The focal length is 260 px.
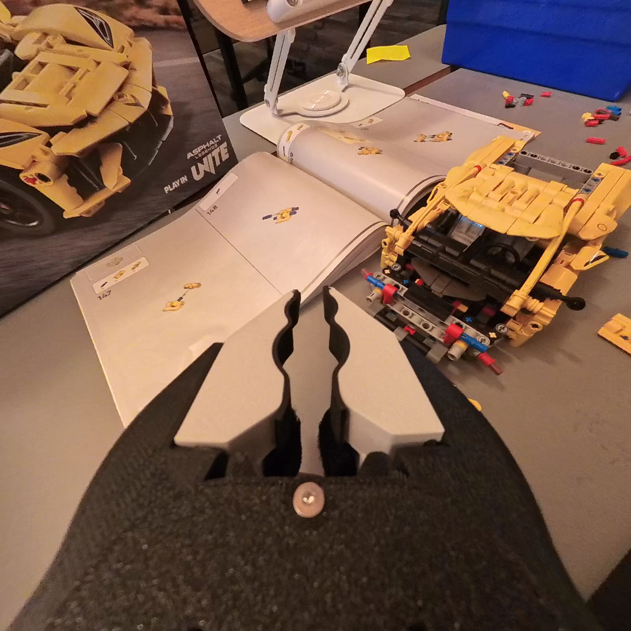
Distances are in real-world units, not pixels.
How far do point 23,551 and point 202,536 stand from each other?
211 mm

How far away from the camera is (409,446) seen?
6.3 centimetres

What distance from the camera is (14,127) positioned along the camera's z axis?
200 millimetres

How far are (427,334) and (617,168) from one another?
200 mm

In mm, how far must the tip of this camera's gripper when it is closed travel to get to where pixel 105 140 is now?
254

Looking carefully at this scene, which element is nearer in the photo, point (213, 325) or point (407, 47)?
point (213, 325)

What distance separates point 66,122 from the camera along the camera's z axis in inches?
8.56

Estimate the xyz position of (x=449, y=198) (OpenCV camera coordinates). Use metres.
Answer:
(0.088, -0.078, 0.175)

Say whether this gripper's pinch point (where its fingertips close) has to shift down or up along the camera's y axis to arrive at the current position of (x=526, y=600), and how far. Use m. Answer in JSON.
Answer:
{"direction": "down", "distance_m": 0.056}

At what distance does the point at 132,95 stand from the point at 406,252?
27.9cm

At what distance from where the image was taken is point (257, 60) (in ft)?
7.372

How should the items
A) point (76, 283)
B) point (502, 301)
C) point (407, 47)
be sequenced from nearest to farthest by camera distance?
point (502, 301) < point (76, 283) < point (407, 47)

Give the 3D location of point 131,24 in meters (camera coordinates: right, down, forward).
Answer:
(-0.150, -0.238, 0.216)

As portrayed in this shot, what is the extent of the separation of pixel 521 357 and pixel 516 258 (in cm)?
6.7

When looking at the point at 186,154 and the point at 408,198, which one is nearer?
the point at 408,198

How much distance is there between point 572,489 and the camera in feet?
0.467

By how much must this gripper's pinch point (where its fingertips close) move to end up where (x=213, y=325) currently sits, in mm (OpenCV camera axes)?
(-85, 22, 66)

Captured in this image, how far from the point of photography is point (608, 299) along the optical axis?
19.8 centimetres

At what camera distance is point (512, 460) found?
6.0cm

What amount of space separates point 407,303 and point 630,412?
0.142 meters

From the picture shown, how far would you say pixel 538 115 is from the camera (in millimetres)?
339

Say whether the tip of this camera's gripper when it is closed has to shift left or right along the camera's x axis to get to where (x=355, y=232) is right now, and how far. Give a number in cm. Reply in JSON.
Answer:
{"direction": "right", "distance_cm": 3.4}

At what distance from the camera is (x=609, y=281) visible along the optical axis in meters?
0.206

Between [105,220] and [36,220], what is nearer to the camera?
[36,220]

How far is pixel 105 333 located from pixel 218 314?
3.91 inches

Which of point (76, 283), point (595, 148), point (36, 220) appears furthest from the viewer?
point (595, 148)

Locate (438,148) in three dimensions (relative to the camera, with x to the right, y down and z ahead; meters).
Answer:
(0.149, -0.203, 0.322)
